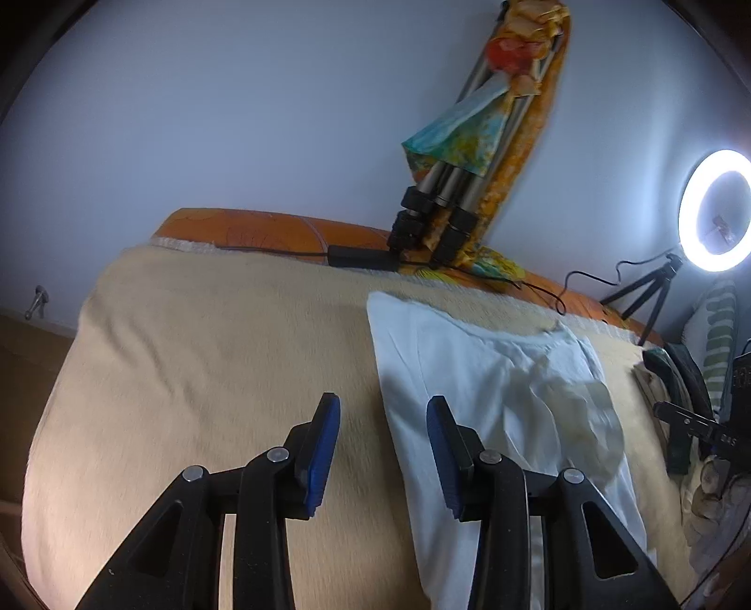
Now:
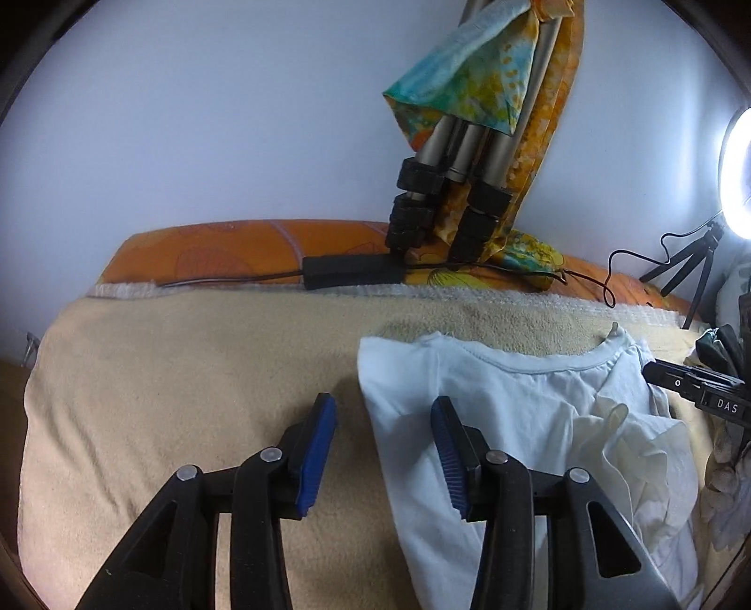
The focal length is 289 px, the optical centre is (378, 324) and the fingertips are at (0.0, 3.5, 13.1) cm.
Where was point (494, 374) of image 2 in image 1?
[454, 331]
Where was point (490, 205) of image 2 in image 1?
[464, 225]
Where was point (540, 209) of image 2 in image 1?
[506, 233]
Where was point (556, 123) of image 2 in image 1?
[521, 168]
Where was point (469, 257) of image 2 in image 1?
[446, 261]
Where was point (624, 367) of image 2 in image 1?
[561, 350]
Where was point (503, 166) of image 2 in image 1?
[476, 198]
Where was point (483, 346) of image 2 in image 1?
[448, 315]
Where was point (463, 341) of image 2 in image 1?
[434, 309]
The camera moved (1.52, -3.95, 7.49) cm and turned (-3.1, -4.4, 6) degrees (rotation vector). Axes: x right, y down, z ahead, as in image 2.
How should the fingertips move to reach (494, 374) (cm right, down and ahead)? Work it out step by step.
In image 1: (454, 331)
Lens distortion: small
Without the rotation = (454, 331) rotated by (3.1, 4.4, -6) degrees = (478, 306)
Disparity in y = 306 − 374 = -68 px
Pixels from centre = 306 − 324 = -18 px
Depth = (focal length × move down − pixels from centre × move ahead) / disparity = (289 × (-3.95) − (-18) × 7.49) / (-68) = (-1141.55 − (-134.82)) / (-68) = -1006.73 / (-68) = 14.8 cm
Right of the camera ≈ 6.3 cm
Down from the camera ≈ 2.7 cm
Offset = (right, down, depth) − fingertips = (6.3, 2.7, 14.8) − (0.0, 3.5, 13.1) = (6.3, -0.8, 1.7) cm
Would closing now pinch that exact spot? no
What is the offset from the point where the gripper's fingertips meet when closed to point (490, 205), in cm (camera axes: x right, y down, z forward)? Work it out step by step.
In image 1: (464, 225)
Lens distortion: too large to triangulate
Depth by eye ≈ 17.8 cm
Right of the camera ≈ 7.8 cm
Down from the camera ≈ -8.3 cm
Offset = (right, down, depth) − fingertips = (7.8, -8.3, 17.8) − (0.0, 3.5, 13.1) = (7.8, -11.8, 4.7) cm
Would closing now pinch that exact spot? no
